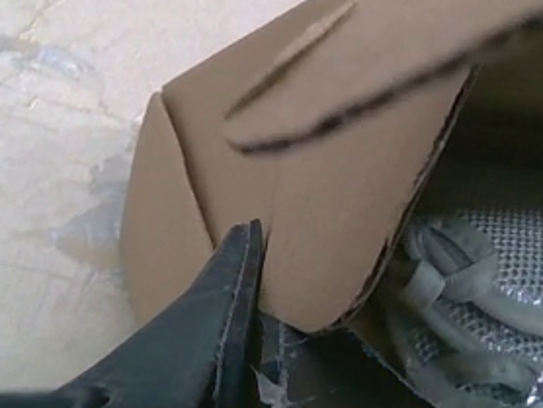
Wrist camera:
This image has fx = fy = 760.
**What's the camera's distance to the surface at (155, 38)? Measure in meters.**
I'd estimate 0.325 meters.

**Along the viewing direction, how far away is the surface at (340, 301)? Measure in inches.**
4.1 inches.

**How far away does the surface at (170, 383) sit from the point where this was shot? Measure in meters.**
0.083 meters or so.

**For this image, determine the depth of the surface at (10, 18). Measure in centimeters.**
Looks like 30.2 centimeters.

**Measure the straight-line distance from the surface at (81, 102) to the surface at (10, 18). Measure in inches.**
Straight line: 1.8 inches.

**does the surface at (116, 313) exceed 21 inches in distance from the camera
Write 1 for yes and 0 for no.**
0

